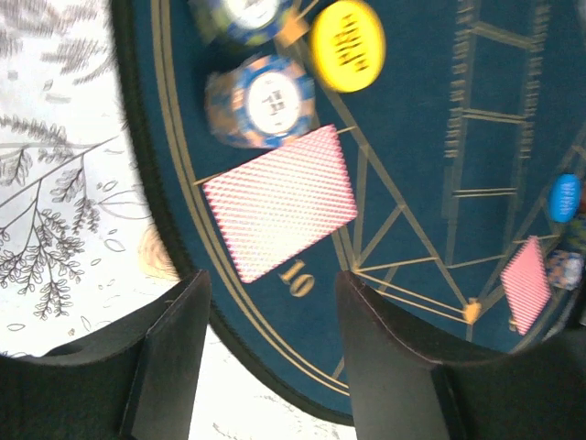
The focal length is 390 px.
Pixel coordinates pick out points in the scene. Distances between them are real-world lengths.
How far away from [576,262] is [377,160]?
303 mm

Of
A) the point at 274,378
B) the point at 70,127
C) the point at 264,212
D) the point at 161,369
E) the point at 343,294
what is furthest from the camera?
the point at 274,378

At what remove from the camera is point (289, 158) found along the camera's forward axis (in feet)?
0.749

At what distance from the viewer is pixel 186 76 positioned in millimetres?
189

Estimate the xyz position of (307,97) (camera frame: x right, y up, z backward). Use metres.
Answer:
(0.007, 0.058, -0.188)

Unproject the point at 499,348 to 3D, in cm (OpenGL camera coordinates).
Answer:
(20.7, -12.9, -39.8)

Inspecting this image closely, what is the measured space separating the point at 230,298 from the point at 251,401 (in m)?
0.073

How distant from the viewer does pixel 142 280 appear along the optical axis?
0.195 meters

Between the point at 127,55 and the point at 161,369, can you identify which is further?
the point at 127,55

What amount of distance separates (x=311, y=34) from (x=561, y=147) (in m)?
0.320

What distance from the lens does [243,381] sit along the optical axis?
0.237 meters

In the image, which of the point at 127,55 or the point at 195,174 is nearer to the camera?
the point at 127,55

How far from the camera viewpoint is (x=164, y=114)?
7.35 inches

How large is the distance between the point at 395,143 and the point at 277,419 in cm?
20.1

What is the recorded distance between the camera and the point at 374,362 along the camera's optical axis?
9.3 cm

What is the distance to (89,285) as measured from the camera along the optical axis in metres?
0.182

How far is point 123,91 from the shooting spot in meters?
0.177
